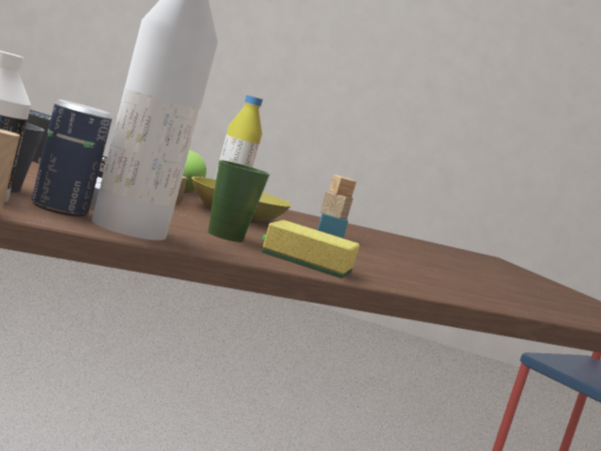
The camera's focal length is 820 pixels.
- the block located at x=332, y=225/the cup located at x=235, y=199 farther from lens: The block.
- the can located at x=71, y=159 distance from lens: 0.90 m.
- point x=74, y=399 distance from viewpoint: 2.30 m.
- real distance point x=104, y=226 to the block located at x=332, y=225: 0.52 m.
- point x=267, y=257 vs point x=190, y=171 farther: Point x=190, y=171.
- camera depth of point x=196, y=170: 1.37 m.
